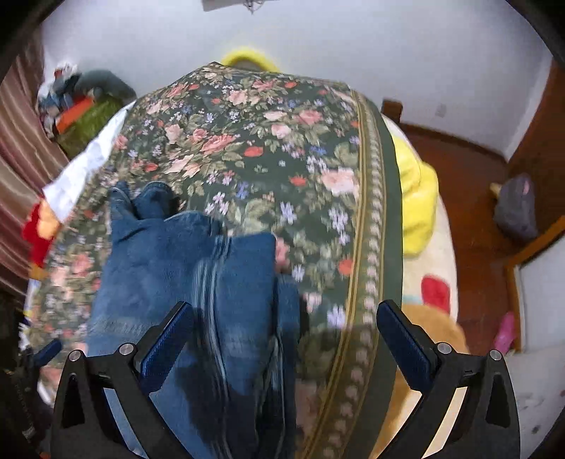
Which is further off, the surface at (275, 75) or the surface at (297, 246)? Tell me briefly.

The surface at (275, 75), I'd say.

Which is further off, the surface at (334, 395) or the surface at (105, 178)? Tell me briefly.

The surface at (105, 178), I'd say.

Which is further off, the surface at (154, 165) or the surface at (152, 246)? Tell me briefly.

The surface at (154, 165), I'd say.

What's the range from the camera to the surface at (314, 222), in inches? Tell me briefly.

Approximately 10.0 inches.

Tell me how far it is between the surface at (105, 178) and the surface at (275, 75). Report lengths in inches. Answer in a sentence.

I'd say 20.3 inches.

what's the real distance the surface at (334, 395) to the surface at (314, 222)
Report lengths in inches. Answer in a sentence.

It's about 7.5 inches.

